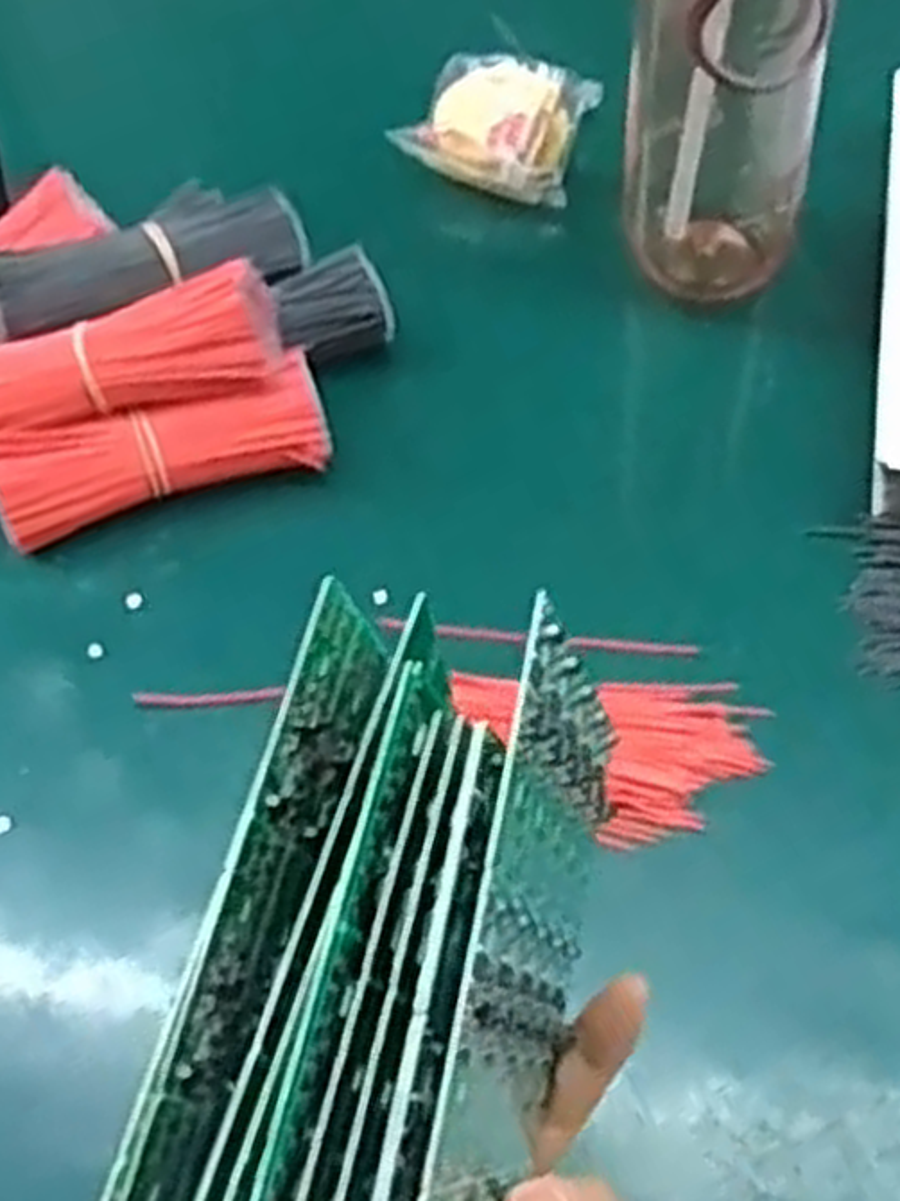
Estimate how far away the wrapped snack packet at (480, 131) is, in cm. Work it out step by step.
Edge pixels: (385, 133), (565, 192)
Physical span ≈ 8.5 cm
Span in the image = √((565 - 385)² + (192 - 133)²) = 189 px
Focal length ≈ 1420 px
Distance = focal length × physical span / span in the image = 1420 × 8.5 / 189 = 63.9 cm
